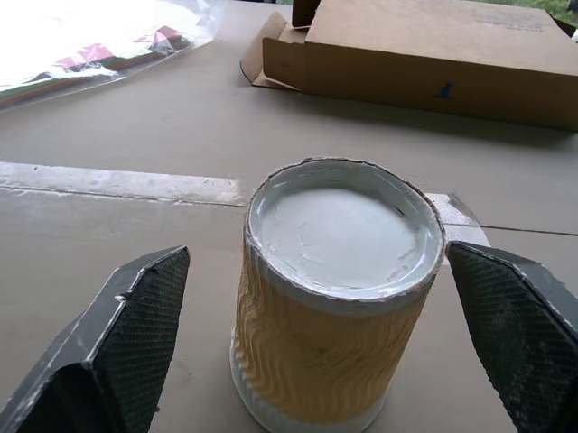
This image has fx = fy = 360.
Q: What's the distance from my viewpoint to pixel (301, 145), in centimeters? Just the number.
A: 23.7
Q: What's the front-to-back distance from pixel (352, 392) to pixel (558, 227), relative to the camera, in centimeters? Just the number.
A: 9.2
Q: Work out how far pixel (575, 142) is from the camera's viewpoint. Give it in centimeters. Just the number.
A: 25.8
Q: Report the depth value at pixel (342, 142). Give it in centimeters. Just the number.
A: 24.2
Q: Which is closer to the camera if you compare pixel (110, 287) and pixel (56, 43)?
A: pixel (110, 287)
